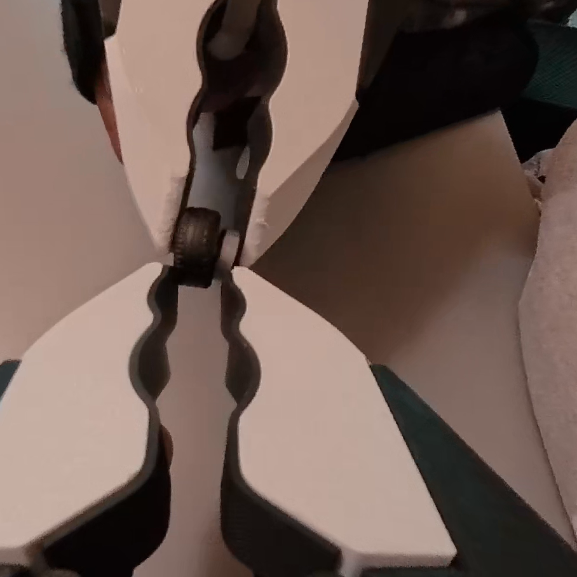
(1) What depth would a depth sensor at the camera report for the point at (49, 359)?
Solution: ~87 mm
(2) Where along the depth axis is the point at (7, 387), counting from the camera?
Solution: ~79 mm
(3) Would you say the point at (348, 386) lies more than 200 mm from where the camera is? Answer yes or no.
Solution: no
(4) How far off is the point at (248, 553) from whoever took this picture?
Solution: ~72 mm
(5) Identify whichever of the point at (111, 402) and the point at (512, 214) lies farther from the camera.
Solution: the point at (512, 214)
